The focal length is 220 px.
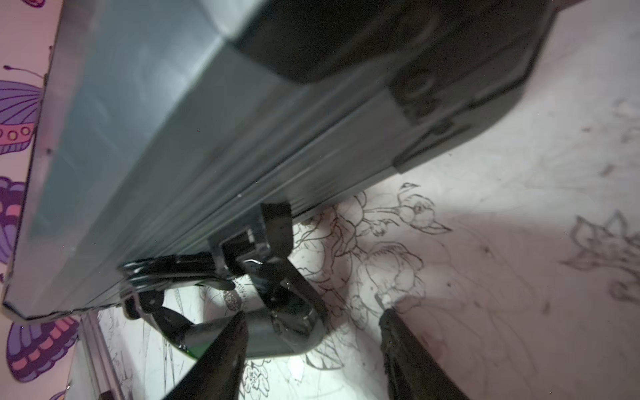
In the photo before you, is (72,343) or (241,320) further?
(72,343)

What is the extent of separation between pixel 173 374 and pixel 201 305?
7.3 centimetres

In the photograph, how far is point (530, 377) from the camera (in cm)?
7.1

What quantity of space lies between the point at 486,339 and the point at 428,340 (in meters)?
0.019

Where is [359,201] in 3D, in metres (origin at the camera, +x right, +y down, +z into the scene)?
(0.023, 0.002, 0.114)

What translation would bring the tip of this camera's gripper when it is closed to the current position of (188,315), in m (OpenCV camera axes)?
(-0.111, 0.047, 0.102)

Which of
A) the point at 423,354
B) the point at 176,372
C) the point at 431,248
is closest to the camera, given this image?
the point at 423,354

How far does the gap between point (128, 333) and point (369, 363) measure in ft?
1.060

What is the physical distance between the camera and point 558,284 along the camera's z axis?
0.230 feet

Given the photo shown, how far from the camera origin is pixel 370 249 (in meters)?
0.107

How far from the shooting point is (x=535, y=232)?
0.074 m

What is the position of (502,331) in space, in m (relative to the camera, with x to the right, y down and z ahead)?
(0.064, 0.043, 0.076)

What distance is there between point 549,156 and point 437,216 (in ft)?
0.127

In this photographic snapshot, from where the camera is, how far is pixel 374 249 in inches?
4.17

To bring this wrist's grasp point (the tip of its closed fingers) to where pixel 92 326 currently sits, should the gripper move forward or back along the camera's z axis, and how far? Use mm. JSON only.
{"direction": "forward", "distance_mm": 283}

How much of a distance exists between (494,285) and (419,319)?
0.030 m

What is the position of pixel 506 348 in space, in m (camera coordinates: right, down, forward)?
(0.065, 0.047, 0.075)

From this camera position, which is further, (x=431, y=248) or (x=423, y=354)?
(x=431, y=248)

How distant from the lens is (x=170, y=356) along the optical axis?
20.7cm

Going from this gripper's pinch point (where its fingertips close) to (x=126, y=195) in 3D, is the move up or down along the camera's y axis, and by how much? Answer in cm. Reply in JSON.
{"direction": "up", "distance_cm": 5.1}

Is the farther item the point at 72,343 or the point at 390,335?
the point at 72,343

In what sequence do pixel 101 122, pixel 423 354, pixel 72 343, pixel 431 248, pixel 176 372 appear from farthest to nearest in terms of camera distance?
pixel 72 343 → pixel 176 372 → pixel 431 248 → pixel 423 354 → pixel 101 122

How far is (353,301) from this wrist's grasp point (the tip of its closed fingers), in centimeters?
2.3

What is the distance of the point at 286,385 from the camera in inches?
4.98

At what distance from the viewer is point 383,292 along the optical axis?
101mm

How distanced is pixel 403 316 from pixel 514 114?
84mm

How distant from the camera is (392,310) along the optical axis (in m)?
0.091
